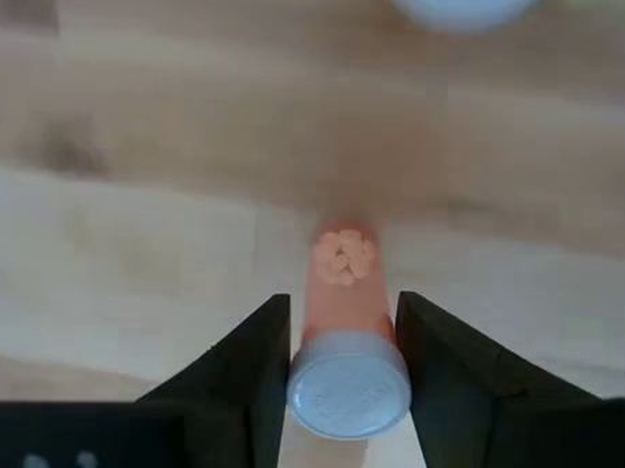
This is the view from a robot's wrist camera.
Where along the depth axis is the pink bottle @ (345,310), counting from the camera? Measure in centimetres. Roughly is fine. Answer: 10
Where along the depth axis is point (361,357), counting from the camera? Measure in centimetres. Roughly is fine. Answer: 8
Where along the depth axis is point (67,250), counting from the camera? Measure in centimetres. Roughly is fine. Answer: 15
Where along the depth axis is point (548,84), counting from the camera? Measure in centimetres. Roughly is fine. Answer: 12
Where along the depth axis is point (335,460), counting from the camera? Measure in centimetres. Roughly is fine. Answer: 19
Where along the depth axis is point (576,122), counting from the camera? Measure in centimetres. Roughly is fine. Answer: 12
